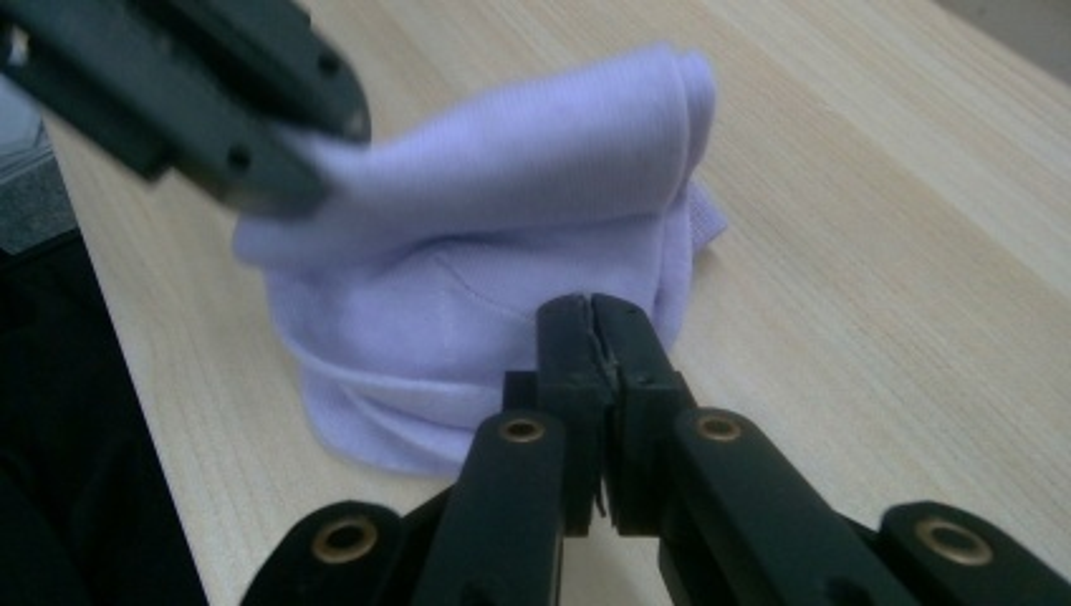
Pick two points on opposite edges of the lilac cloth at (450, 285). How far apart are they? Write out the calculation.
Actual span ≈ 10.6 cm
Edge pixels: (278, 329), (721, 217)
Apparent span = √((721 - 278)² + (329 - 217)²) = 457 px
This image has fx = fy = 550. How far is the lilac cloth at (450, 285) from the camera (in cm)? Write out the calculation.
Depth = focal length · actual span / apparent span = 550 · 10.6 / 457 = 12.8 cm
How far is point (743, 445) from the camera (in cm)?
6.2
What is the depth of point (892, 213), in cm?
13.6
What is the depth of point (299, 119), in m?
0.068
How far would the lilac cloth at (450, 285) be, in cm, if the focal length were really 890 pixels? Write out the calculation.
Depth = focal length · actual span / apparent span = 890 · 10.6 / 457 = 20.6 cm
